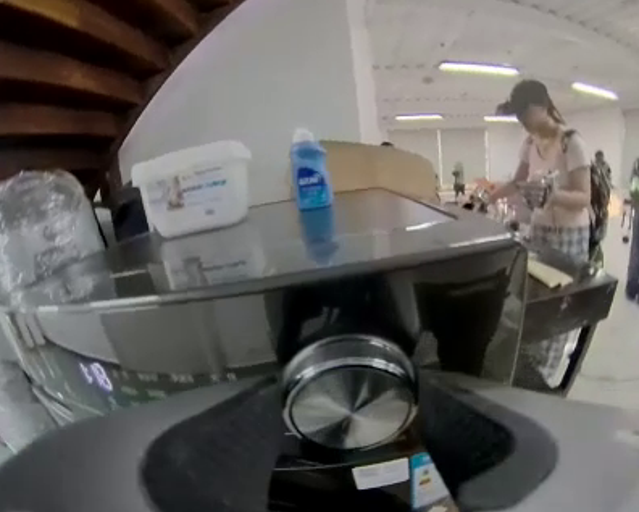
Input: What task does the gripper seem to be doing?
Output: Turning an appliance's control knob
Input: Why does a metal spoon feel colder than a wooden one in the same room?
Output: Metal conducts heat away from your hand faster than wood does.
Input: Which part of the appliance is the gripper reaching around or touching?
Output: The round metal knob
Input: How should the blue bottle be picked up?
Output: Upright, gently gripping its sides
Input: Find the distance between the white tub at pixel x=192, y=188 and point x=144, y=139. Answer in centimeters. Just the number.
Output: 170.5
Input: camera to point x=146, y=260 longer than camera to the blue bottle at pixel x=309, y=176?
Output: No.
